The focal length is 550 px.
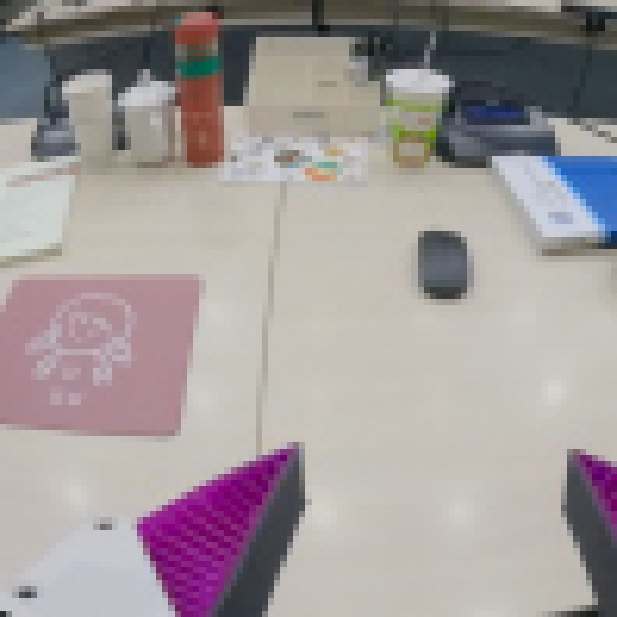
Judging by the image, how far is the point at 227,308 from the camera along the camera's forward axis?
0.582m

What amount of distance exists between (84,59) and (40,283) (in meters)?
2.170

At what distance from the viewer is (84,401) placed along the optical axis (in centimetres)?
49.5

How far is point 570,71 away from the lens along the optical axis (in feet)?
8.142

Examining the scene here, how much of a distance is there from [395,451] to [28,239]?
540 mm

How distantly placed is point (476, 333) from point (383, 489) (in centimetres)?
20.3

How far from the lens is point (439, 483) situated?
0.427 metres

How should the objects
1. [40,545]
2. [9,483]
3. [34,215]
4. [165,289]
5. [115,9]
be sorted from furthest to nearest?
[115,9]
[34,215]
[165,289]
[9,483]
[40,545]

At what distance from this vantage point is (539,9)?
5.158 ft

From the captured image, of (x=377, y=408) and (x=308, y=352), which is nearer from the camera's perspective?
(x=377, y=408)

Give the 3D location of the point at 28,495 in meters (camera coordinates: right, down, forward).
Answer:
(-0.264, 0.170, 0.421)

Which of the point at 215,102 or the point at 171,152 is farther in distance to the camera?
the point at 171,152

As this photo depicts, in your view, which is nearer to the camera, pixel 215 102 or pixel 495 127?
pixel 215 102

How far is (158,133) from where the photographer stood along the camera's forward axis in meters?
0.756

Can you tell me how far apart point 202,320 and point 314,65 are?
1.703 ft

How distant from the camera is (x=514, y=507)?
40.1 centimetres

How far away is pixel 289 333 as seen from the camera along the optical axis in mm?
553

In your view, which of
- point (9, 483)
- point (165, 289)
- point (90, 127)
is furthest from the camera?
point (90, 127)

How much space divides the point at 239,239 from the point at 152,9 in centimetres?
146.6

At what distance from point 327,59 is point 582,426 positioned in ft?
2.324

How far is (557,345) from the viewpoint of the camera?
52.2cm

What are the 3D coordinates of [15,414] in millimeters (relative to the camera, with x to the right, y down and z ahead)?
(-301, 110, 479)

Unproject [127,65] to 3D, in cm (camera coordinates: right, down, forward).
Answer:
(-93.0, -111.6, 234.5)
